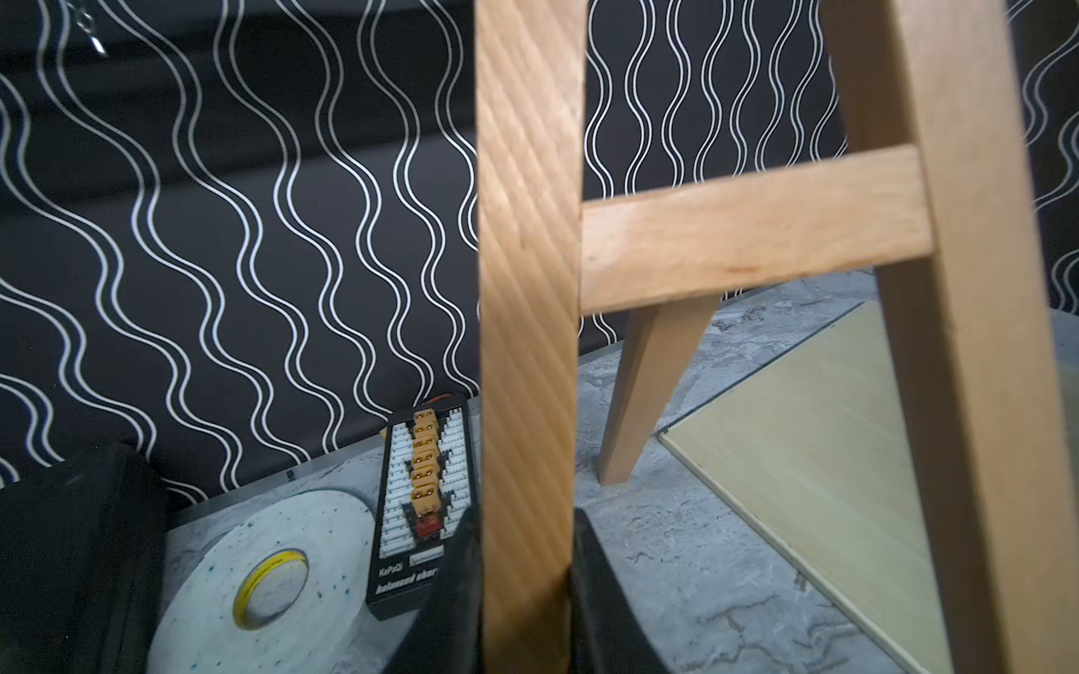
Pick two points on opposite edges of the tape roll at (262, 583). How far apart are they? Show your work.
Real size ~ 11.5 cm
Edges: (184, 582), (366, 582)
Size in the image = 366 - 184 = 182 px
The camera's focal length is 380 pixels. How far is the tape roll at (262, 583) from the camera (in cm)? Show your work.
Depth = focal length * real size / size in the image = 380 * 11.5 / 182 = 24.0 cm
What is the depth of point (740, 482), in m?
0.26
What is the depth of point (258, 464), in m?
0.32
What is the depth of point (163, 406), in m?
0.28
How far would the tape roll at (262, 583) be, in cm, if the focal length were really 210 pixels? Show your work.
Depth = focal length * real size / size in the image = 210 * 11.5 / 182 = 13.3 cm
